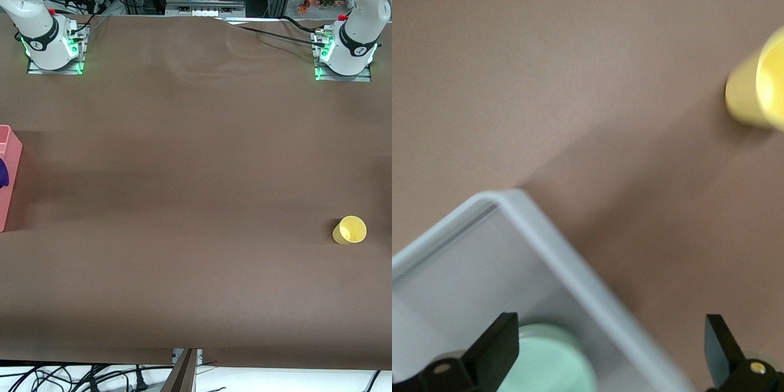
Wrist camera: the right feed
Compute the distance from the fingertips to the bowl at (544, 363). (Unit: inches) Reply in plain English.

approx 8.6 inches

